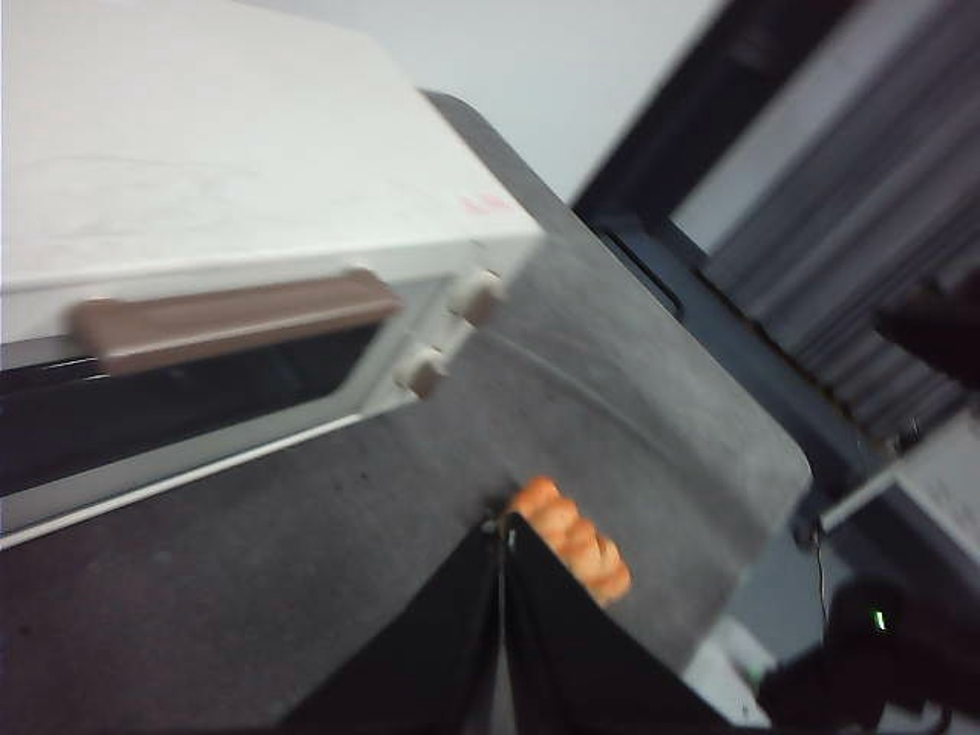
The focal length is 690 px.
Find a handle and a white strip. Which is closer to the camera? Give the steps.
Handle: at (133, 336), depth ≈ 23.1 cm
White strip: at (155, 489), depth ≈ 37.5 cm
Compare the depths: 23.1 < 37.5
Closer to the camera: handle
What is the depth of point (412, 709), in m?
0.07
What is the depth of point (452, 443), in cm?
57.0
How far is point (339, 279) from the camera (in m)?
0.31
